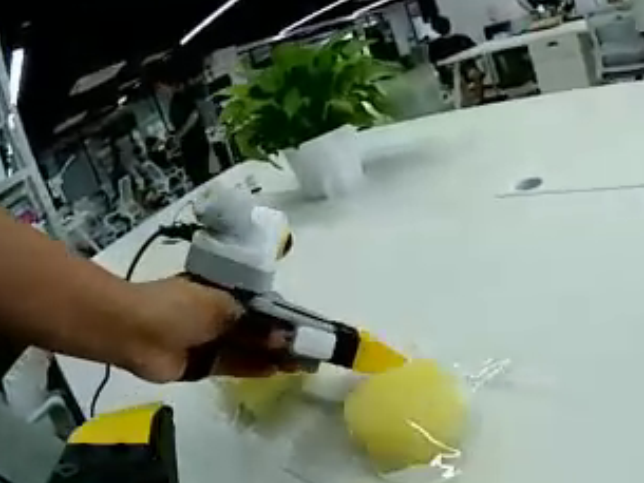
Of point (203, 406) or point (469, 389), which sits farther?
point (203, 406)

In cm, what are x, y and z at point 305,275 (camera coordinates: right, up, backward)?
(-2.5, -4.8, -63.2)

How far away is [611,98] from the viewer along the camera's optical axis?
773mm

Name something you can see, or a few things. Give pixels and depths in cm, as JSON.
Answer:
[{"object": "round yellow silicone block", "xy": [406, 414], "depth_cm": 26.3}, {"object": "potted plant", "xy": [307, 98], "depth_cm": 75.4}, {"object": "small round port", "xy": [526, 184], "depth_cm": 57.5}]

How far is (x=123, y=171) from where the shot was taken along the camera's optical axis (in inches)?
225.91

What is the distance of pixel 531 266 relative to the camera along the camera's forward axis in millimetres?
408

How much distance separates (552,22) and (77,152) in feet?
19.28

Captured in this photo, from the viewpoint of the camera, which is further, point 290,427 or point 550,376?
point 290,427

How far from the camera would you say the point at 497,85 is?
3.95m

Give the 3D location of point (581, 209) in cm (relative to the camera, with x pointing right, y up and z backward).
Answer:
(30.0, 3.5, -45.3)

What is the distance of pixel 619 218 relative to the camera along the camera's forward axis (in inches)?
15.72

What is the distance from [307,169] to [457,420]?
0.70m

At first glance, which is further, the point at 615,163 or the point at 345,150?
the point at 345,150

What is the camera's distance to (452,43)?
13.821 ft

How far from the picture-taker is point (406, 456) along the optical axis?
263 millimetres

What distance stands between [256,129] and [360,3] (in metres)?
5.60

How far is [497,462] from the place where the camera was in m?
0.24
